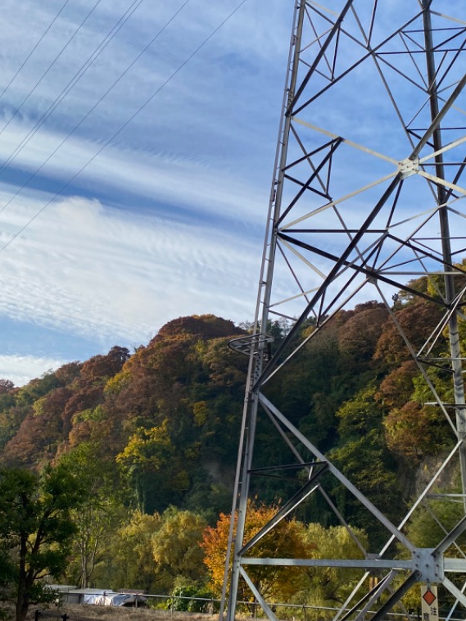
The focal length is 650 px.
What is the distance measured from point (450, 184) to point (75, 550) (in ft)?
120

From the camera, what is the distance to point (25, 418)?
64972 millimetres

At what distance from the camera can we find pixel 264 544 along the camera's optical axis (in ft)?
65.2

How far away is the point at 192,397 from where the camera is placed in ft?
165

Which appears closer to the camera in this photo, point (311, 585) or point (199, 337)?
point (311, 585)

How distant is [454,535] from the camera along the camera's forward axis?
22.3 feet

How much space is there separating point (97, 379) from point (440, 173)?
54338 millimetres

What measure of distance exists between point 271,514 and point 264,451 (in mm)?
22740

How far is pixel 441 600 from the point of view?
1970cm

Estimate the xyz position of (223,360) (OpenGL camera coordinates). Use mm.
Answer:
(-795, -3930, -51365)

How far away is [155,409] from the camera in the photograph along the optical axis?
166 feet

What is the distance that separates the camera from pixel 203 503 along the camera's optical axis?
139 ft

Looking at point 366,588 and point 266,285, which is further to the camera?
point 366,588

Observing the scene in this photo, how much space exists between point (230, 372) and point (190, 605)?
26.5 meters

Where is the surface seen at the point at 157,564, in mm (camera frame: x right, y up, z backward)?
(-4068, -13681, -34976)

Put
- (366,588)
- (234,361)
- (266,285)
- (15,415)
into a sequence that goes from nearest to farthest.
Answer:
(266,285), (366,588), (234,361), (15,415)

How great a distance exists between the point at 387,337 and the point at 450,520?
1823 cm

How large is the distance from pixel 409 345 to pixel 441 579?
452 centimetres

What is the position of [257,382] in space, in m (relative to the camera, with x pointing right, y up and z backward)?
(0.34, -1.00, -9.10)

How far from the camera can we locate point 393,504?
35735mm

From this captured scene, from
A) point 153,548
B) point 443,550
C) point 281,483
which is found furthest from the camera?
point 281,483

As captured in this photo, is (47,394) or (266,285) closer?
(266,285)

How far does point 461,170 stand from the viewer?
34.0ft
